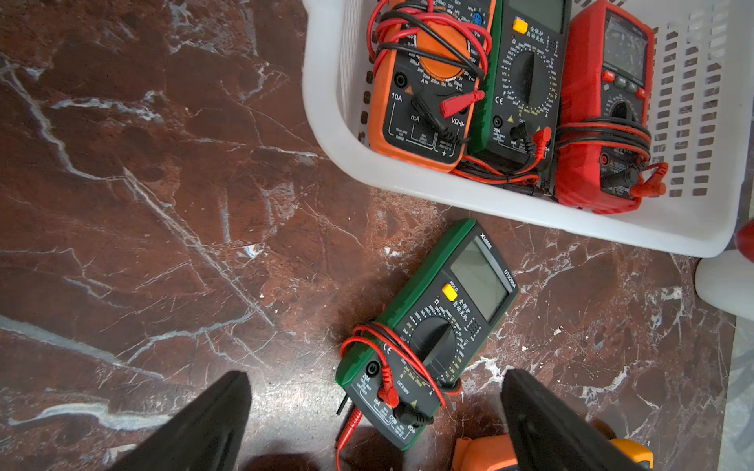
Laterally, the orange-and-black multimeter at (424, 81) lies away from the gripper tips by 1.4 in to the right.
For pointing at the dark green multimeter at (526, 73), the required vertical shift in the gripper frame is up.
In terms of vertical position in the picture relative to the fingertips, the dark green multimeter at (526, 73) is further up.
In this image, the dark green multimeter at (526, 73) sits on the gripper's right.
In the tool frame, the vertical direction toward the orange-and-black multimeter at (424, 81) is up.
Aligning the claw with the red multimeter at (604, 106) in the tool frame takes 7.9 in to the right and 3.0 in up.
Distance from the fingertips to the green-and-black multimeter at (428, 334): 4.8 in.
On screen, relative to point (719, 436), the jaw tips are higher.
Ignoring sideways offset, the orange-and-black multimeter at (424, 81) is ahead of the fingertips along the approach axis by 5.9 in.
